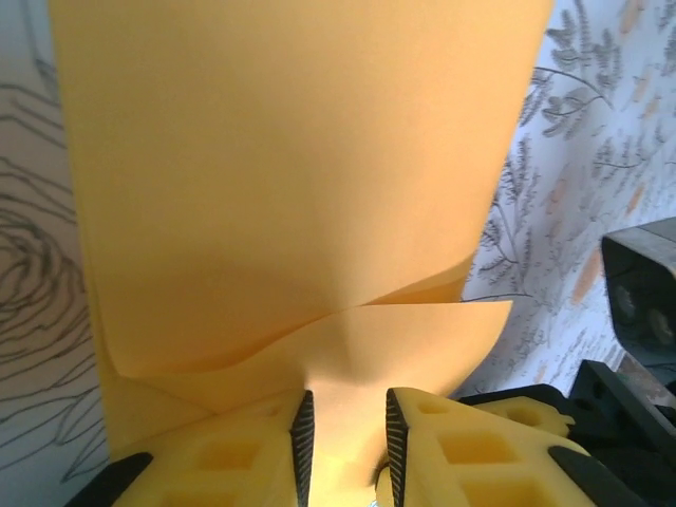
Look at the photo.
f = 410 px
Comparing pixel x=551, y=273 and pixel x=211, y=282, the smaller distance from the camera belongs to pixel x=211, y=282.
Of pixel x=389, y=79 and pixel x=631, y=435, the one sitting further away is pixel x=631, y=435.
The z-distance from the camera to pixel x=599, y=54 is 131 mm.
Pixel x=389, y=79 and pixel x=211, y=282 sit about 48 mm from each other.
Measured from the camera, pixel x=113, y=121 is 48 mm away.
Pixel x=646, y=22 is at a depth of 148 mm.
